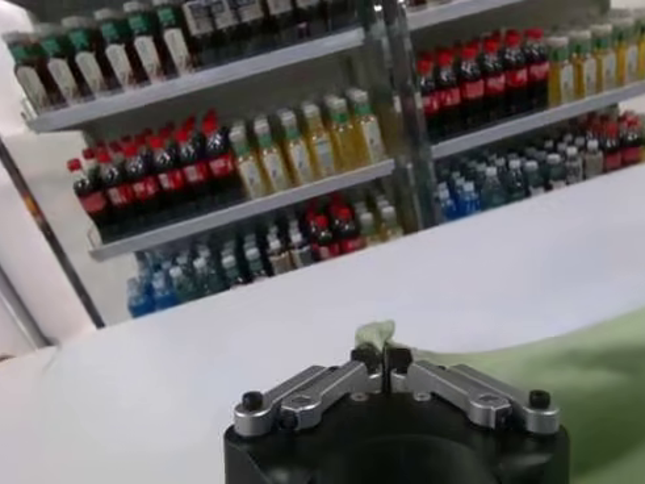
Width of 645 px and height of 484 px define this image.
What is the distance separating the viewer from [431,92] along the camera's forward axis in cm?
121.6

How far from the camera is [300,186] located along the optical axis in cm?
125.5

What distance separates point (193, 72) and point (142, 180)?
1.028 feet

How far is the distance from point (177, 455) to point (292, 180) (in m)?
0.978

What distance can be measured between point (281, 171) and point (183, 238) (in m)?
0.466

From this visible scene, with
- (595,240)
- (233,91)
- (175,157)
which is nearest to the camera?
(595,240)

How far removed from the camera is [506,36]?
4.267 feet

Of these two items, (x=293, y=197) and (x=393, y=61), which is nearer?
(x=393, y=61)

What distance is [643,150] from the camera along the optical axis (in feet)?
4.334

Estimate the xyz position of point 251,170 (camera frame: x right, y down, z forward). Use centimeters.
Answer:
(-19.4, -19.7, 122.0)

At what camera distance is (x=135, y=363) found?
482mm

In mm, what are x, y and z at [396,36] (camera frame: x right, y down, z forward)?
(181, -501, 1050)

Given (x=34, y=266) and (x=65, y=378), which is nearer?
(x=65, y=378)

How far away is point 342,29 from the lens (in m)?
1.155

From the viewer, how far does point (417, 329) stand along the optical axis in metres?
0.396

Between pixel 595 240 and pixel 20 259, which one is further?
pixel 20 259

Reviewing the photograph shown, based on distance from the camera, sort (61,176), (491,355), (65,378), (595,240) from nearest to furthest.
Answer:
(491,355)
(595,240)
(65,378)
(61,176)

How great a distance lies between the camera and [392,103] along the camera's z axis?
1.114 meters

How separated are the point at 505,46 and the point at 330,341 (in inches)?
46.38

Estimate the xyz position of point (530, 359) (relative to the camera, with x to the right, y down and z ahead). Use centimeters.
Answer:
(15.7, 8.9, 31.4)

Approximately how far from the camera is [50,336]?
1968mm

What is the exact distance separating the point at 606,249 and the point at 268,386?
36.1cm

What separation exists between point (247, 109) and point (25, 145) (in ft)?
2.638
